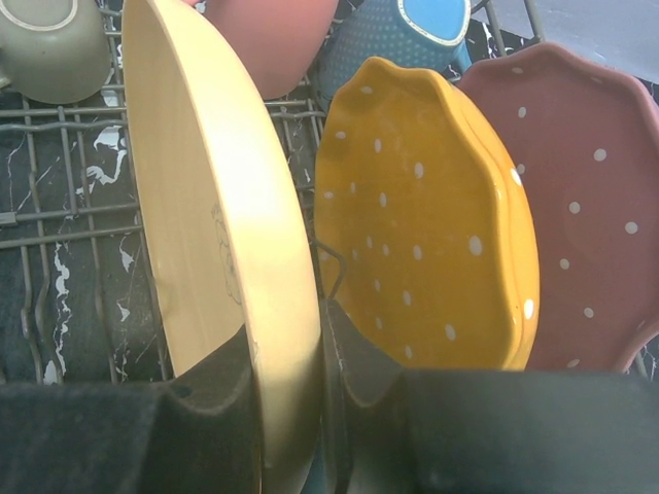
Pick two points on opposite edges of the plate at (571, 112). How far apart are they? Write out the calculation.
Real span ~ 15.9 cm
Opposite edges: (556, 44), (633, 358)
Span in pixels = sqrt((633 - 556)**2 + (358 - 44)**2) = 323 px
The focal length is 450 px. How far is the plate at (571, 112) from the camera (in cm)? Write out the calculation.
Distance = focal length * real span / span in pixels = 450 * 15.9 / 323 = 22.2 cm
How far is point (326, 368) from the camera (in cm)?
9.1
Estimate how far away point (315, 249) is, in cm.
32.9
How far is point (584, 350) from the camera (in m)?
0.234
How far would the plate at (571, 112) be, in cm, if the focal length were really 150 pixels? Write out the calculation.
Distance = focal length * real span / span in pixels = 150 * 15.9 / 323 = 7.4 cm
